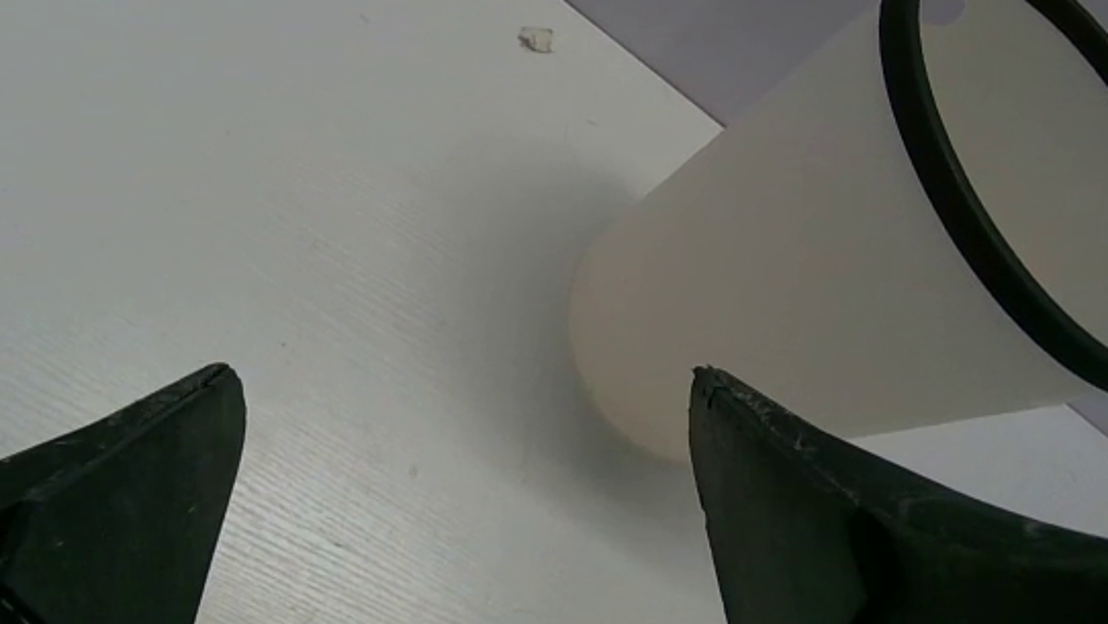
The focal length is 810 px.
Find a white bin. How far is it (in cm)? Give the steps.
Position in the image: (796, 264)
Endpoints: (840, 33), (891, 429)
Size in pixels = sqrt((891 - 840)^2 + (429 - 33)^2) = 399 px
Physical size: about 16.2 cm
Depth = focal length * physical size / size in pixels = 810 * 16.2 / 399 = 32.9 cm
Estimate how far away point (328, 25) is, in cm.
47.0
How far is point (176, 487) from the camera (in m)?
0.12
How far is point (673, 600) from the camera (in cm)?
44.1
